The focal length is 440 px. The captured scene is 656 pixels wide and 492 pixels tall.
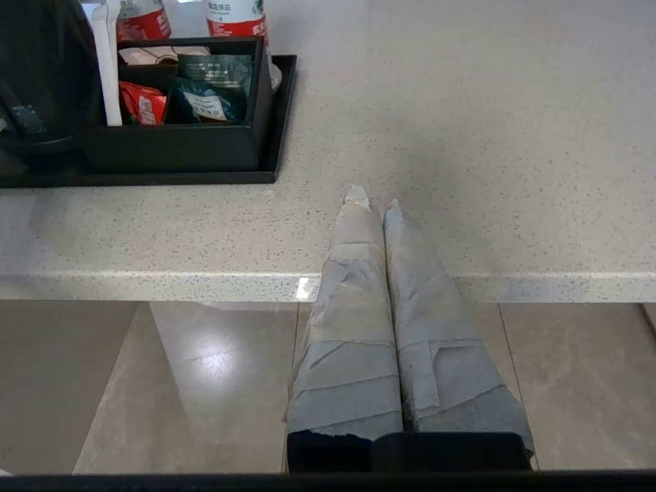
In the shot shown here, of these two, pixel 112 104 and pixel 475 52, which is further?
pixel 475 52

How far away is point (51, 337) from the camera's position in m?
1.058

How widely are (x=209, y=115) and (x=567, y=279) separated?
357 mm

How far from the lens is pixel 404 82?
1.693ft

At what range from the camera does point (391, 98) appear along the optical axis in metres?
0.495

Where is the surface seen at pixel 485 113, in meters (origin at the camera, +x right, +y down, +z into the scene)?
(0.170, -0.143, 0.470)

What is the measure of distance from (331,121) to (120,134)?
0.669 feet

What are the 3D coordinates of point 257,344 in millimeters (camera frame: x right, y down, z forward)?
(-208, 290, 1305)

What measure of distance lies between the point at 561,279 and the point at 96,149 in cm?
42.1

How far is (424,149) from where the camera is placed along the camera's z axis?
43.3cm

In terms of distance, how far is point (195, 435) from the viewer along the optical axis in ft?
3.785

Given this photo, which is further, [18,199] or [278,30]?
[278,30]

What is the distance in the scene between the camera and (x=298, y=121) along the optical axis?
1.552 feet

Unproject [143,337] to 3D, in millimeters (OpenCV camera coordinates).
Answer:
(-556, 278, 1344)

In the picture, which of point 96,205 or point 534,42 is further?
point 534,42

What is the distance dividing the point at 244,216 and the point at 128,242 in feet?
0.322

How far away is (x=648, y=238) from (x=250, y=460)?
3.390 ft

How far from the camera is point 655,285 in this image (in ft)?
1.127

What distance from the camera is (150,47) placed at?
453mm

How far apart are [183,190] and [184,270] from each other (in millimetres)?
90

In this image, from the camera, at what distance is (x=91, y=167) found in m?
0.427
